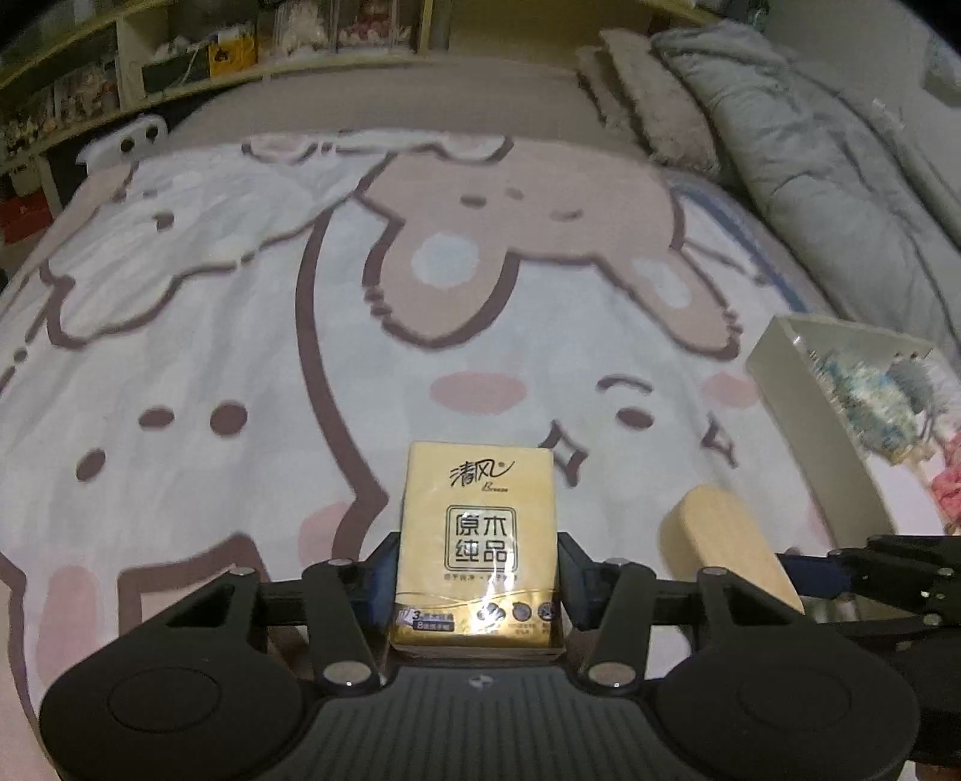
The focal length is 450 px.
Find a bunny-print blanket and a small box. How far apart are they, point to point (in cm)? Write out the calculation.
Bunny-print blanket: at (228, 359), depth: about 21.5 cm
Small box: at (478, 530), depth: about 13.8 cm
Offset in the image plane: about 15.5 cm
Depth offset = 21.5 - 13.8 = 7.7 cm
Straight-line distance = sqrt(offset in the image plane^2 + depth offset^2) = sqrt(15.5^2 + 7.7^2) = 17.3 cm
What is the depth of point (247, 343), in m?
0.222
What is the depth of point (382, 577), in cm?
11.6
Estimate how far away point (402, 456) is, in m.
0.198
